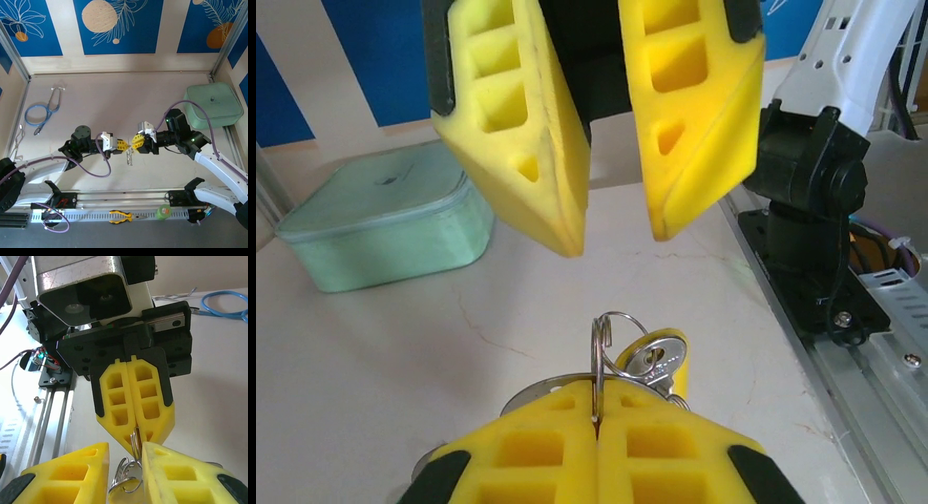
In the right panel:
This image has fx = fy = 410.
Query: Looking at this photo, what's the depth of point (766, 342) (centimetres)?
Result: about 33.5 centimetres
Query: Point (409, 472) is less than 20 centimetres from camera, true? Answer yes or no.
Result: no
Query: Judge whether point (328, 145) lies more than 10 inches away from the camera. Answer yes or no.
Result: yes
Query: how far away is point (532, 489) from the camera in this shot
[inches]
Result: about 2.3 inches
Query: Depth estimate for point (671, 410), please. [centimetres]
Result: about 7.7 centimetres
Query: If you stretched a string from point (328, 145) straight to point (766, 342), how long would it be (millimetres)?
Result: about 713 millimetres
